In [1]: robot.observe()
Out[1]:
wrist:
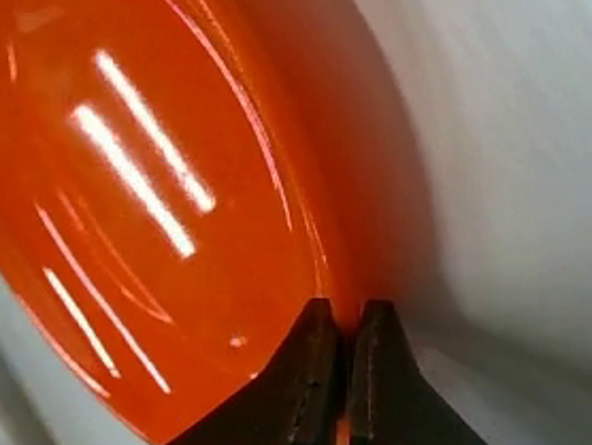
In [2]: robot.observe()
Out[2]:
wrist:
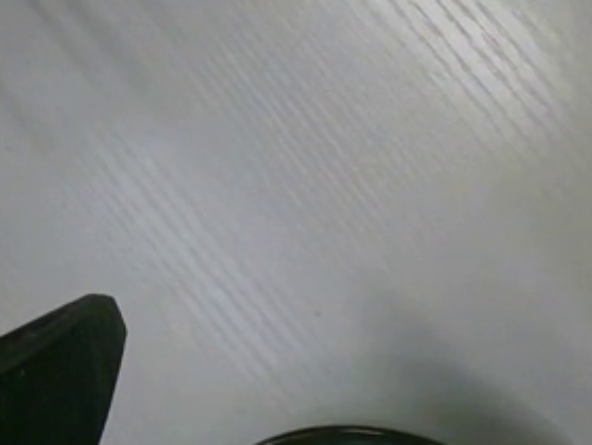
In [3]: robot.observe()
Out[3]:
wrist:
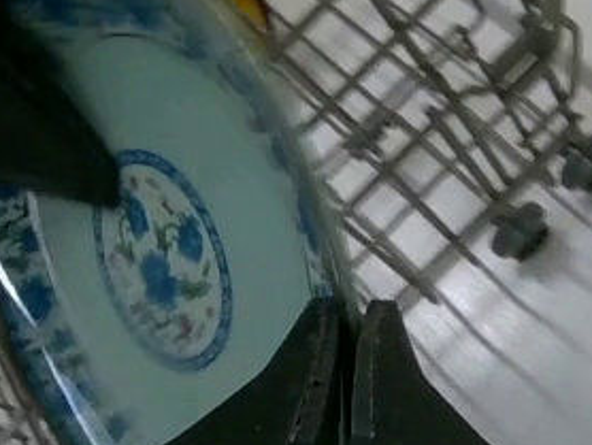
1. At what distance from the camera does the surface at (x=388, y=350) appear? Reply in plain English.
Somewhere near 113 mm.
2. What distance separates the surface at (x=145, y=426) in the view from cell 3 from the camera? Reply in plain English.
The surface at (x=145, y=426) in the view from cell 3 sits about 215 mm away.
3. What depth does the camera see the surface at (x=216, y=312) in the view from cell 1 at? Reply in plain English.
Approximately 188 mm.
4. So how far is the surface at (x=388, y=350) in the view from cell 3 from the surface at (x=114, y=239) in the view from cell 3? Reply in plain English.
~111 mm
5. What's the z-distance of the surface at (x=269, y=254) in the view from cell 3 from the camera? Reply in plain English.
It's roughly 165 mm from the lens.
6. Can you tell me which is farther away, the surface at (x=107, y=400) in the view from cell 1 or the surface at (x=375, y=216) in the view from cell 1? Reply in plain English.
the surface at (x=107, y=400) in the view from cell 1
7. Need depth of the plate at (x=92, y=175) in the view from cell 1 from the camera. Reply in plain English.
About 205 mm from the camera.
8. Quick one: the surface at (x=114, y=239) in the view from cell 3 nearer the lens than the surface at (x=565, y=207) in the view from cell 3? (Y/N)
Y
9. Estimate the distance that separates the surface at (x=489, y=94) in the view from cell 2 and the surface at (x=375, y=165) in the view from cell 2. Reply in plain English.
Approximately 38 mm.
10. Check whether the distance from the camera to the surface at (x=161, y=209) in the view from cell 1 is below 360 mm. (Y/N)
Y
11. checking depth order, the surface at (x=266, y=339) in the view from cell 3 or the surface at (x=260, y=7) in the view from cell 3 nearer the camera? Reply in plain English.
I'd say the surface at (x=266, y=339) in the view from cell 3.
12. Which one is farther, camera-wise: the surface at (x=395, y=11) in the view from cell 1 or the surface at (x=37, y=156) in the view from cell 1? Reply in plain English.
Farther: the surface at (x=37, y=156) in the view from cell 1
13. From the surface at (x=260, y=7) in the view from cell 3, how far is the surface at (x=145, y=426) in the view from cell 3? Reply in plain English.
Around 384 mm.
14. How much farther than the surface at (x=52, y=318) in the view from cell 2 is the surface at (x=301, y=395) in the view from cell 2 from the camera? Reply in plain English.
123 mm, approximately.
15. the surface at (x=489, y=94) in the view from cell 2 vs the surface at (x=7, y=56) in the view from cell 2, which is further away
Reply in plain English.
That would be the surface at (x=7, y=56) in the view from cell 2.
